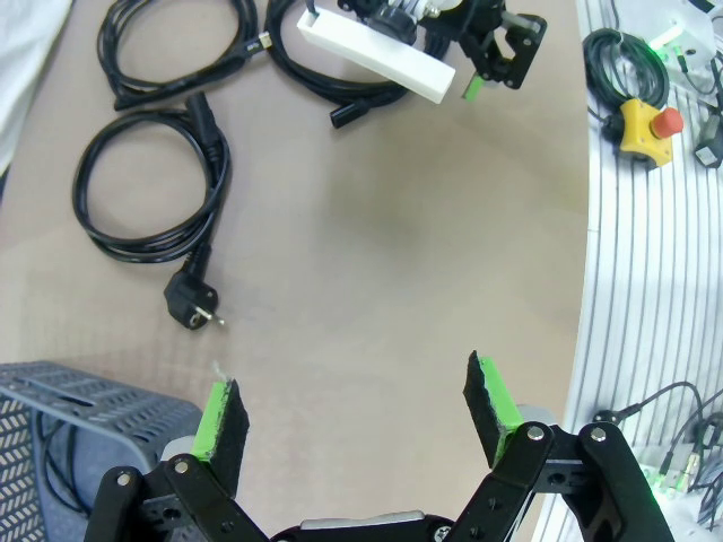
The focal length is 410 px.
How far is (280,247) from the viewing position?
1.062 ft

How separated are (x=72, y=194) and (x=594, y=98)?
65.6cm

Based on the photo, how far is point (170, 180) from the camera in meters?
0.324

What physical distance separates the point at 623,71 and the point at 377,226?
0.505 m

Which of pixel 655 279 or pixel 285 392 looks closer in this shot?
pixel 285 392

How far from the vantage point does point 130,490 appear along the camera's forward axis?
7.8 centimetres

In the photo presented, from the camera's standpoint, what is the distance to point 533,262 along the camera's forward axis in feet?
1.083

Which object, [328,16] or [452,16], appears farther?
[452,16]

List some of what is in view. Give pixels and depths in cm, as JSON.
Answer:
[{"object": "yellow emergency-stop box", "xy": [644, 113], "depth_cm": 43.6}, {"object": "coil", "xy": [148, 186], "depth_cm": 32.3}]

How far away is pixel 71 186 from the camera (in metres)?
0.320

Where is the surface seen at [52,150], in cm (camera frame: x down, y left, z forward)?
(-12.9, 31.9, 32.1)

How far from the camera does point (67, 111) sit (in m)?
0.324

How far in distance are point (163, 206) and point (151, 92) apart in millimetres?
107

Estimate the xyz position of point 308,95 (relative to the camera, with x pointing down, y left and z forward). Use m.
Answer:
(-0.158, 0.047, 0.332)

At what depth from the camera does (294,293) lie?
322 millimetres

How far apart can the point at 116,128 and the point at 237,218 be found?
0.509 feet

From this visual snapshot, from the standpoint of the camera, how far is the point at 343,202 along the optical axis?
32.7 cm

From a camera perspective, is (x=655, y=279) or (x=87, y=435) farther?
(x=655, y=279)
